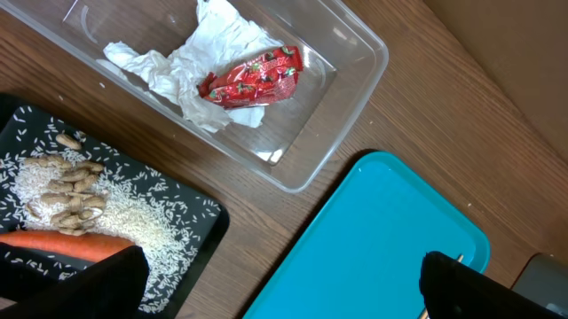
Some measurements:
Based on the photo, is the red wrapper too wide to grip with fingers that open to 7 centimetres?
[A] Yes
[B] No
[B] No
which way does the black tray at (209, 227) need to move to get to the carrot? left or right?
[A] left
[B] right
[A] left
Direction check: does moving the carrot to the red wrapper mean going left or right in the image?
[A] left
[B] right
[B] right
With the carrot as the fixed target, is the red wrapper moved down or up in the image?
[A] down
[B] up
[A] down
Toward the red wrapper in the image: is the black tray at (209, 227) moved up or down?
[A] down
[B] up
[B] up
